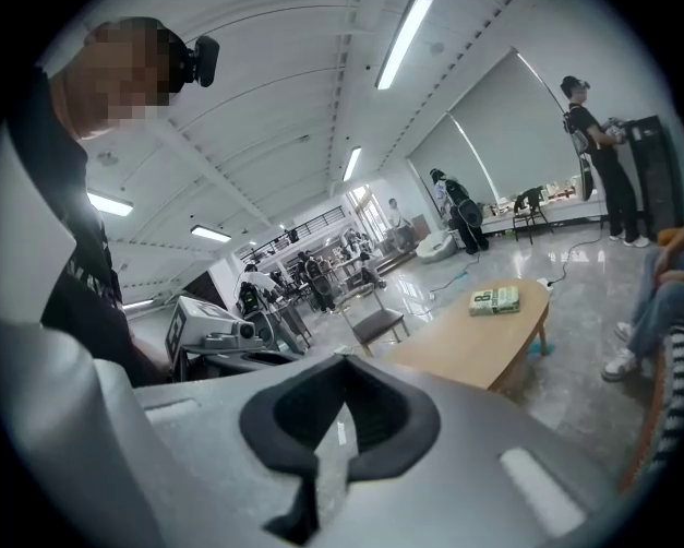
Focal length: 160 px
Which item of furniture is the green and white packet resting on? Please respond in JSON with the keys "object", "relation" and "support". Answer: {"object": "green and white packet", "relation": "on", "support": "wooden table"}
Give me the direct distance from the table near (488, 337) to the surface at (235, 364). A rough figure will do. Answer: 0.8 m
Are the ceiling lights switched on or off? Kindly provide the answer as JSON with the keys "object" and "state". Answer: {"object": "ceiling lights", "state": "on"}
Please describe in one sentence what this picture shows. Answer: The picture is a tilted fisheye view of a large white room with a shiny floor, where several people, some wearing headgear and backpack-like equipment, stand at various places around the furniture, with part of a grey device in the foreground.
